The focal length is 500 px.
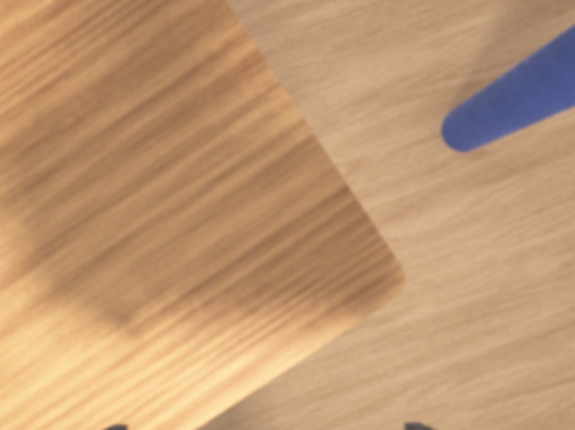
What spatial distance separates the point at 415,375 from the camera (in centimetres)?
99.8

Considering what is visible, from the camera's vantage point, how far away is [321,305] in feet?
0.73

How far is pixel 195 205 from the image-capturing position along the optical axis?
222mm

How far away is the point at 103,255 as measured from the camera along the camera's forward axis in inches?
8.67

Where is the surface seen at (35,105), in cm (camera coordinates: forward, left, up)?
(22.2, 11.3, 4.9)

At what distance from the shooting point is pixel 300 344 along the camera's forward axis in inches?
8.70

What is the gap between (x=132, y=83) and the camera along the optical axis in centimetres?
22.4

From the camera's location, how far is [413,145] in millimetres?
1017

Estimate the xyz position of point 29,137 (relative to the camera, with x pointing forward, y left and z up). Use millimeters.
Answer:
(222, 116, 34)

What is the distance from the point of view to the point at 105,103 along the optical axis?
0.22m

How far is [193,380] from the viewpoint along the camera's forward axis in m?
0.22
